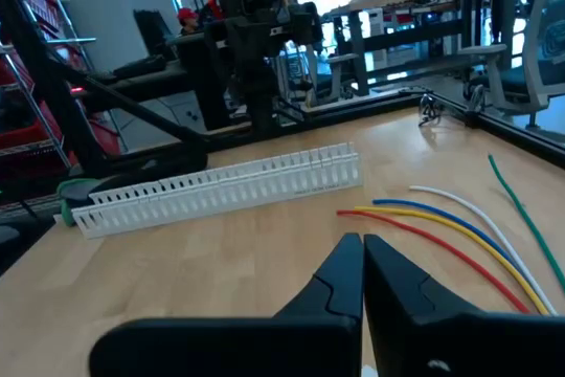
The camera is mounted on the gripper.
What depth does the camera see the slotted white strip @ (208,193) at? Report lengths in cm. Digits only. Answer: 46.1
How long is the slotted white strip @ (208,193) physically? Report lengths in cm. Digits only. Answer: 39.0
